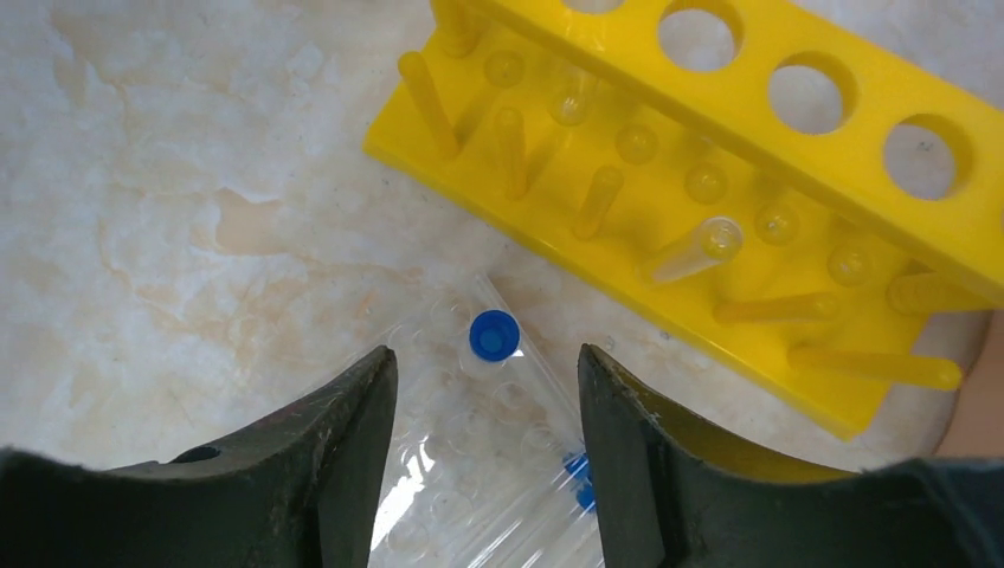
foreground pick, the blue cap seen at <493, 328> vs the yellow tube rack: The blue cap
